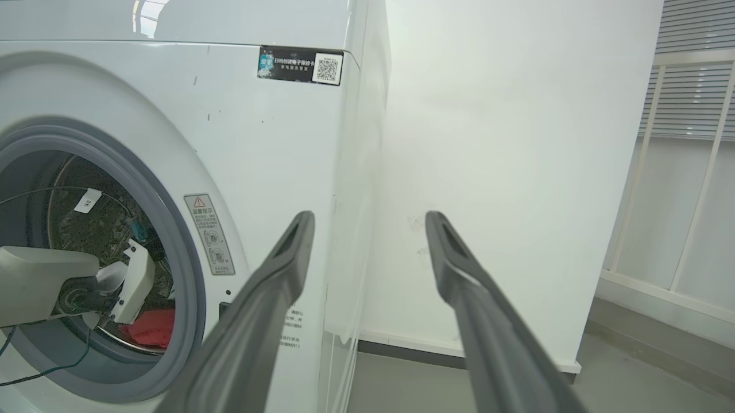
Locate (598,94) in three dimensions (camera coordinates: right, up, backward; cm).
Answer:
(63.3, 30.3, -74.4)

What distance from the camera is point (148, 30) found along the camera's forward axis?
23.0 cm

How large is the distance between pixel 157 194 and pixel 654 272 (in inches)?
68.51

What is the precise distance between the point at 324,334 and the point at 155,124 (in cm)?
24.9

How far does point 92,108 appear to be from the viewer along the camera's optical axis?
265mm

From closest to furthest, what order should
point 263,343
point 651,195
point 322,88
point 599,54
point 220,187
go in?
point 263,343 < point 322,88 < point 220,187 < point 599,54 < point 651,195

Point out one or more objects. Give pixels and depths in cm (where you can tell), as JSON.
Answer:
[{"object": "pale forearm", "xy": [41, 281]}, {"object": "white wall", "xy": [505, 144], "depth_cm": 80.3}, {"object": "grey rubber-ringed porthole", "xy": [186, 258], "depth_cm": 28.1}]

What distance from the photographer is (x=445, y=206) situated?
855mm

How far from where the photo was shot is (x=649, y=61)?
0.704 meters

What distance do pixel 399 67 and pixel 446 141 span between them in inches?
9.96

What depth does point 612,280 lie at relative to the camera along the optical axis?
121.8cm

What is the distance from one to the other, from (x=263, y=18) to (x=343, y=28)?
64 millimetres

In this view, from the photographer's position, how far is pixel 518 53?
29.96 inches

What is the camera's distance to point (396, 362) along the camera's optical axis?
924 mm

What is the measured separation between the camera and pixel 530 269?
33.31 inches

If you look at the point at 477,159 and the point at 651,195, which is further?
the point at 651,195

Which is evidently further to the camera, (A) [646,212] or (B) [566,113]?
(A) [646,212]

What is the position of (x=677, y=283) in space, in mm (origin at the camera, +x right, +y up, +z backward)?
(1284, -319, -1091)
